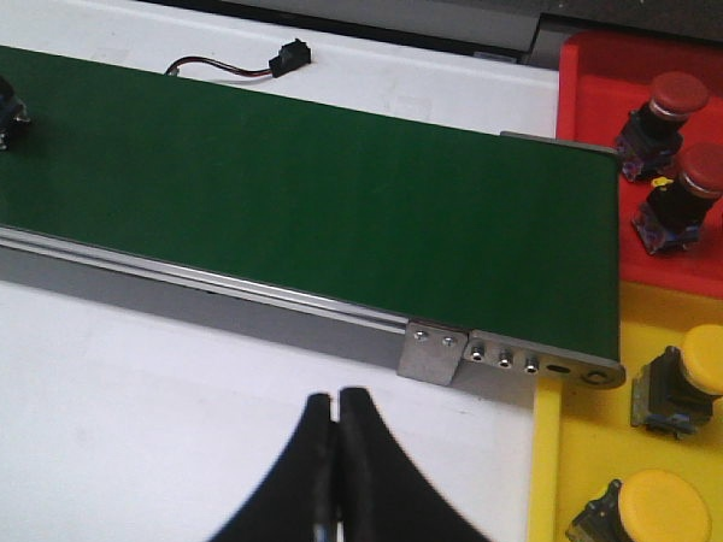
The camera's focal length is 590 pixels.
1. Holding the red button at (679, 93) still, which way must the gripper be shifted, right or left as the camera sees it, to end up at the red button at (679, 93)?
right
2. Suppose you trimmed away the right half of the picture. Would most of the yellow button at (663, 511) remain?
no
3. If someone accidentally deleted half the image and the red button at (679, 93) survived, which half went, left or right?
left
4. With fake shallow focus locked on the nearest part of the scene, which of the yellow button at (663, 511) or the red button at (679, 93) would look crisper?
the yellow button
5. To drag a selection box from the center of the yellow button at (663, 511) to the center of the red button at (679, 93) in top-origin pixel coordinates, would the y displacement be positive or negative?
negative
6. If the yellow button at (663, 511) swapped spots with whatever lies at the centre of the frame, would the yellow button at (663, 511) head right or left?
left
